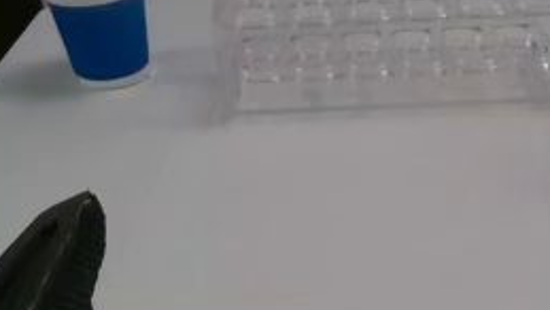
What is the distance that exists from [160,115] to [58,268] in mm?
410

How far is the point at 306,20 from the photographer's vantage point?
1.524 ft

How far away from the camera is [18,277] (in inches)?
3.67

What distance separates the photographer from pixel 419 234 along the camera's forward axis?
1.223 feet

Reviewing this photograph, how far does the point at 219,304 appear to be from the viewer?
0.34 m

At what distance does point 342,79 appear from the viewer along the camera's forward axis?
48.1 centimetres

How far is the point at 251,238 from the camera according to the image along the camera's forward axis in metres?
0.38

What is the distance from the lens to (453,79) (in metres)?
0.48

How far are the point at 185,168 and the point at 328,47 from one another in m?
0.12

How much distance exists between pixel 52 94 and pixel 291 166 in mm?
216

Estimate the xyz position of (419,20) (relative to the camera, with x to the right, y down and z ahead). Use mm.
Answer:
(95, -87, 461)

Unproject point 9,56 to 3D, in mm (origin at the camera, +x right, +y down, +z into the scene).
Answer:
(-223, -81, 600)

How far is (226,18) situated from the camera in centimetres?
46.9

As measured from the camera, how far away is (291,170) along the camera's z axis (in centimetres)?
43.3

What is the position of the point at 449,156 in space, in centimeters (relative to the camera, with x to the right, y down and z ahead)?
(11.0, 0.1, 43.5)

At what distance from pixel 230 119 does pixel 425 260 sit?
0.19 meters
